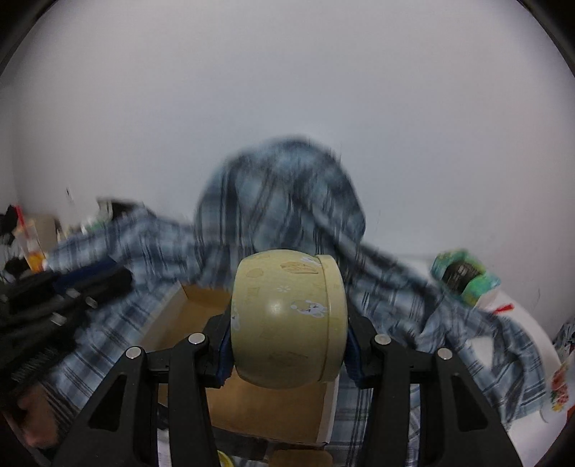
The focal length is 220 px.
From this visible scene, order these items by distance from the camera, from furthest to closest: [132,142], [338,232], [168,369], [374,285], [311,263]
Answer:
1. [132,142]
2. [374,285]
3. [338,232]
4. [311,263]
5. [168,369]

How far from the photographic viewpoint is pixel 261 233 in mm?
295

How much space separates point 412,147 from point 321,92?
0.637 ft

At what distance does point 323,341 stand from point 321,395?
0.627 feet

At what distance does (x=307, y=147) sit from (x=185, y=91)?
316 millimetres

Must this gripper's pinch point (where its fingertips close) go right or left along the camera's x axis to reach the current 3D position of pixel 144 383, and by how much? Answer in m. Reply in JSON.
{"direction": "left", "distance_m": 0.049}

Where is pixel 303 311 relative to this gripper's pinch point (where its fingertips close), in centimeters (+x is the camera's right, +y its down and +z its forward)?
(0.5, -1.0, -5.1)

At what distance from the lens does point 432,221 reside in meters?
0.39

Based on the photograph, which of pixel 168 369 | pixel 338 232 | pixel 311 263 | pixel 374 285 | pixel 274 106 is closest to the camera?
pixel 168 369

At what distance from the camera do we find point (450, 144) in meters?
0.31

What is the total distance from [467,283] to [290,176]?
34.6cm

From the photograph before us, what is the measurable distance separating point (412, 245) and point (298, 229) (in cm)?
29.2

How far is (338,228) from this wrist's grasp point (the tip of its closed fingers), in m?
0.18

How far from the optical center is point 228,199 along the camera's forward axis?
29.3 cm

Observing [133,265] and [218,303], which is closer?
[218,303]

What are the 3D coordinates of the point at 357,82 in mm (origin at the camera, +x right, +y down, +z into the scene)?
(124, -276, 301)

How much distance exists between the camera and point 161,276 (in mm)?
351

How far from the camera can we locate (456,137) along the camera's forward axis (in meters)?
0.30

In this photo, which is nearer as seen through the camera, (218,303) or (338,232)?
(338,232)

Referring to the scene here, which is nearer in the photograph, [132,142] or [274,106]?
[274,106]

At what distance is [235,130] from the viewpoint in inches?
15.22

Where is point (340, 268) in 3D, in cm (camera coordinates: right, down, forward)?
(8.3, 4.5, 33.3)

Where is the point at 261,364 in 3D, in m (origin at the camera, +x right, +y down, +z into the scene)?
(-0.010, 0.049, 0.077)

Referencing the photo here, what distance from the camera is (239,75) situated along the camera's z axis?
32.9 centimetres

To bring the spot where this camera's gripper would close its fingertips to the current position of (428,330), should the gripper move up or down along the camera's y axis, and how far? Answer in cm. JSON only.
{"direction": "down", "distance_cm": 7.2}

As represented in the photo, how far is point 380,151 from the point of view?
356mm

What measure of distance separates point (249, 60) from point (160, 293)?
0.45m
